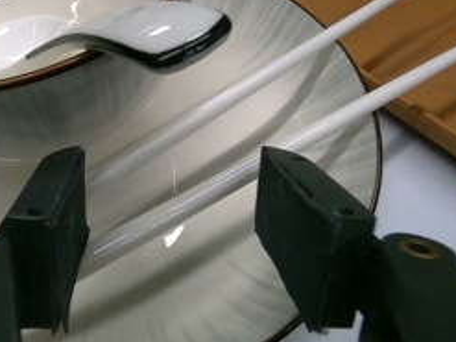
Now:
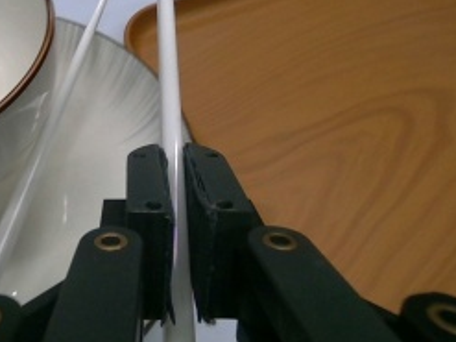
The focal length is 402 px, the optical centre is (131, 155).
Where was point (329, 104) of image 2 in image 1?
out of view
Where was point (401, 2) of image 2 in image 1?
out of view
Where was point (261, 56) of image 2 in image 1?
out of view
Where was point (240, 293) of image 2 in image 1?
on the gripper
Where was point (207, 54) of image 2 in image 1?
out of view
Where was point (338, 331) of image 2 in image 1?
on the gripper
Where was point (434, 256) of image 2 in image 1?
out of view
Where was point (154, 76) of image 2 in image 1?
out of view
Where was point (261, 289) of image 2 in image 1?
on the gripper
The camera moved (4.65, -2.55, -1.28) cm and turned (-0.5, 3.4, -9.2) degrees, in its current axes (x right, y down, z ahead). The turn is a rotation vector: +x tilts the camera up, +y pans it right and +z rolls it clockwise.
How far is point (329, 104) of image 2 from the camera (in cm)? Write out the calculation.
In image 1: out of view, so can't triangulate
Depth ≈ 21.4 cm
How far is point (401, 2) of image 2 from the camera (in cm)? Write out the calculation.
In image 1: out of view, so can't triangulate
Depth ≈ 27.1 cm
